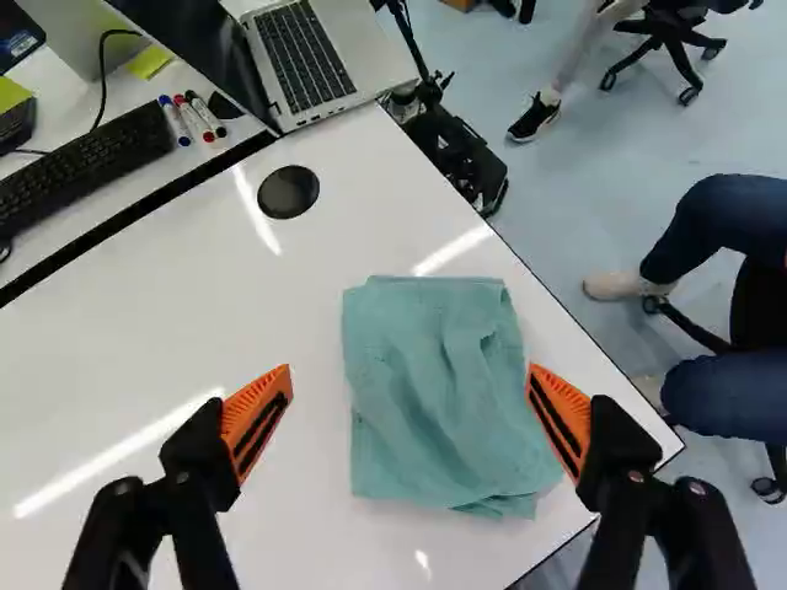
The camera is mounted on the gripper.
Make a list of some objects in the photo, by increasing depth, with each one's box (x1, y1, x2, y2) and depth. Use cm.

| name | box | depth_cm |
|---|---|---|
| teal folded cloth | [342, 277, 562, 517] | 28.4 |
| black keyboard | [256, 0, 357, 113] | 45.2 |
| silver laptop | [240, 0, 417, 132] | 46.0 |
| yellow sticky note | [127, 44, 173, 80] | 51.7 |
| beige shoe | [583, 272, 678, 301] | 105.0 |
| black office chair | [599, 0, 748, 107] | 124.4 |
| black sneaker | [508, 92, 561, 143] | 128.2 |

